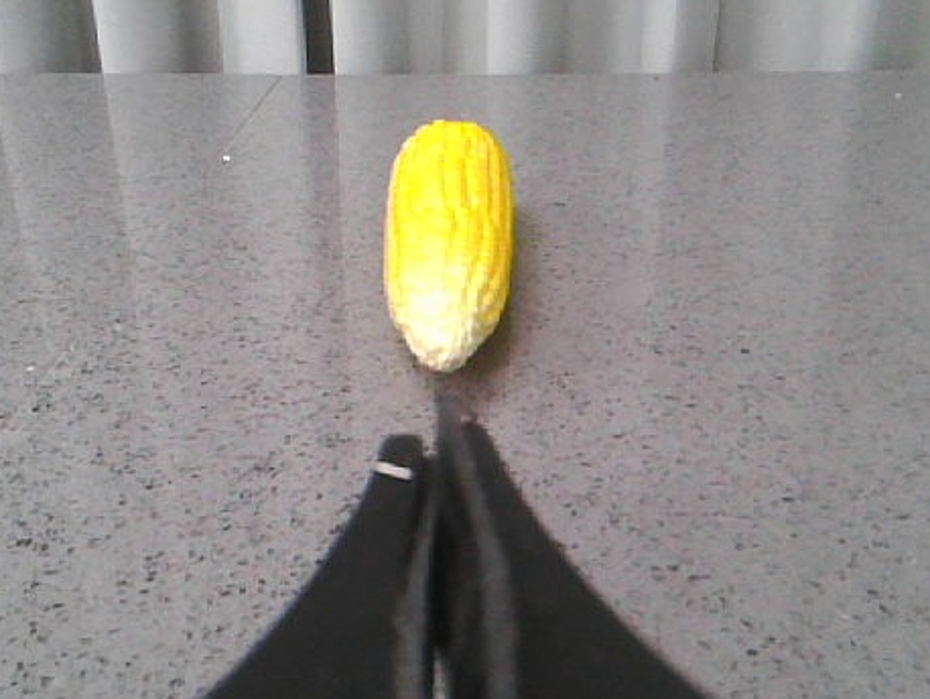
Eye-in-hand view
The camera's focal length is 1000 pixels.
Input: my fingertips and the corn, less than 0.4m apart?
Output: yes
